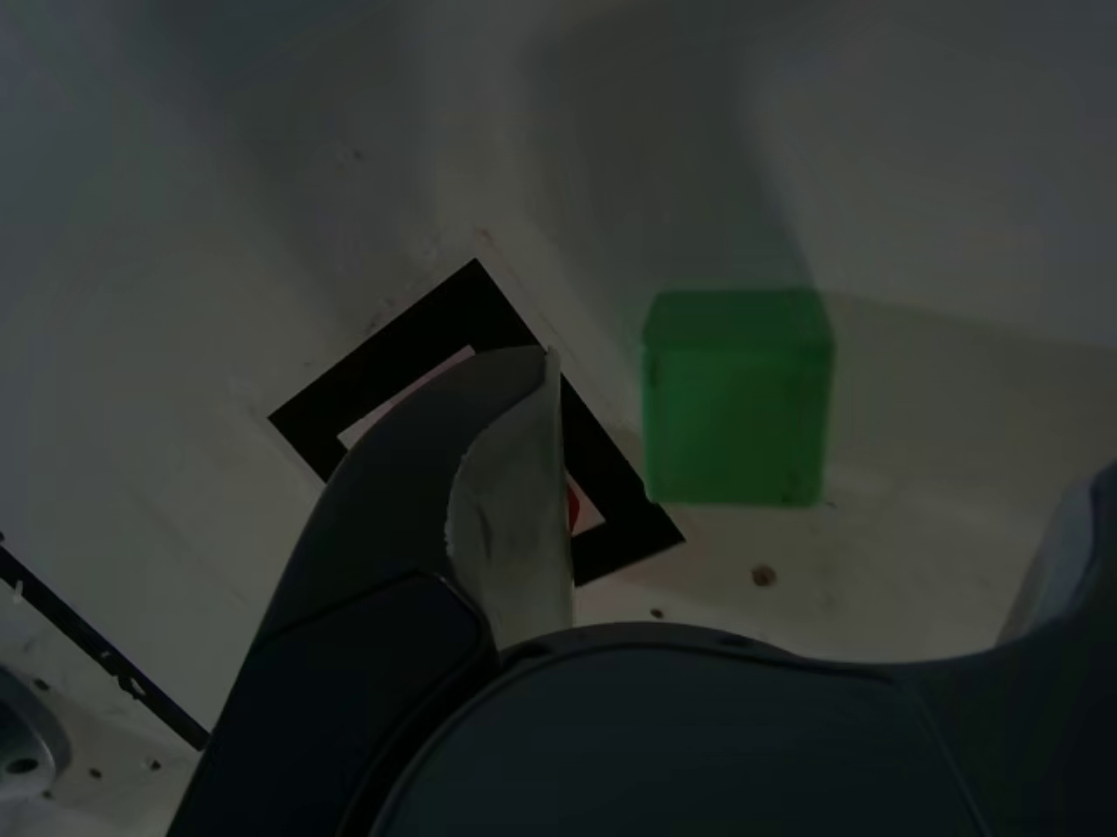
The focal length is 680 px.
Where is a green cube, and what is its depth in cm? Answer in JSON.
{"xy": [739, 361], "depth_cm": 14.0}
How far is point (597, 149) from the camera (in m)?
0.17
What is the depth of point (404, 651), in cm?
6.5
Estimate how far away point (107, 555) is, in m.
0.28
